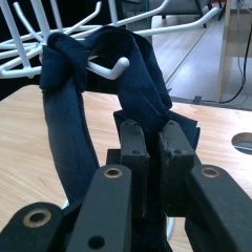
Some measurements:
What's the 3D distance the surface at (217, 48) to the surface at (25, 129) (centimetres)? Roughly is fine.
Approximately 223cm
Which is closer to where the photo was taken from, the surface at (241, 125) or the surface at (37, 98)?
The surface at (241, 125)
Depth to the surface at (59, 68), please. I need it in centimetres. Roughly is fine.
Approximately 9cm
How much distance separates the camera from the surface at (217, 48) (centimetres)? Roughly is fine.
Approximately 222cm
